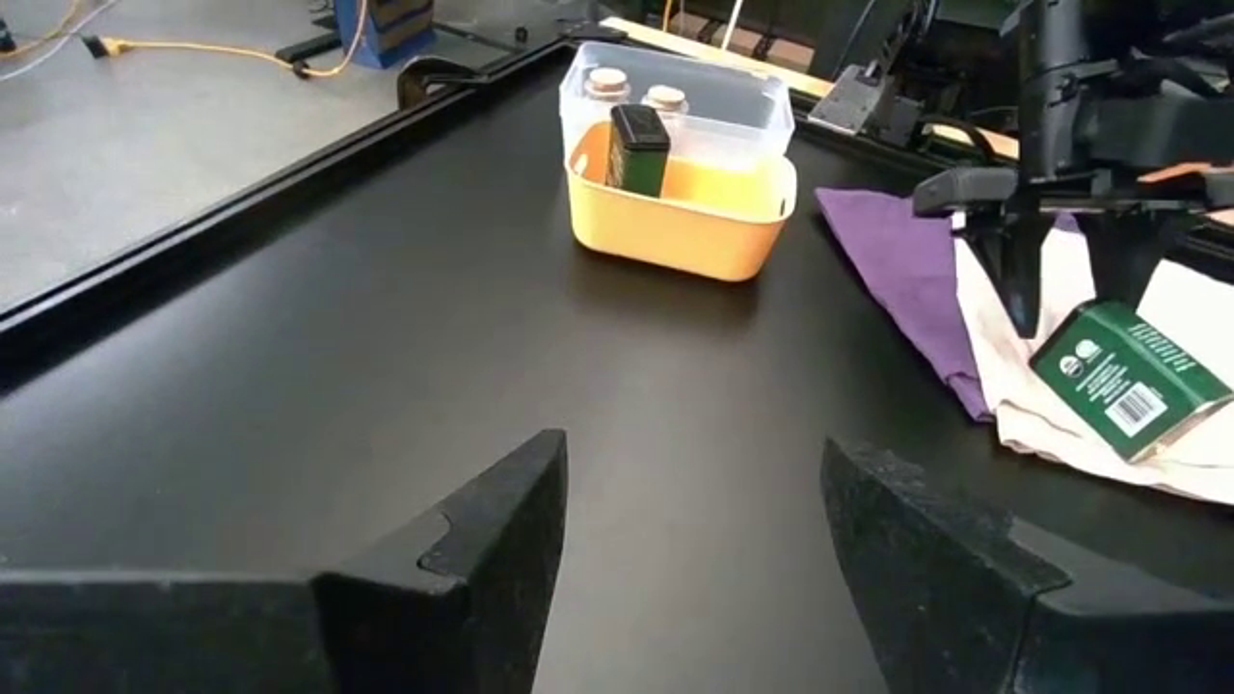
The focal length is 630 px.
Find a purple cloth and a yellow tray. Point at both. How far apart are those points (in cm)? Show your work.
Purple cloth: pixel (897, 243), depth ≈ 49.6 cm
Yellow tray: pixel (704, 232), depth ≈ 38.6 cm
Offset in the image plane ≈ 16.9 cm
Depth offset = 49.6 - 38.6 = 11.0 cm
Distance = √(offset in the image plane² + depth offset²) = √(16.9² + 11.0²) = 20.2 cm
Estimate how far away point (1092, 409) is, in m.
0.373
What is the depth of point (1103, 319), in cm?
36.1
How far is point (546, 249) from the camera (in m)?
0.445
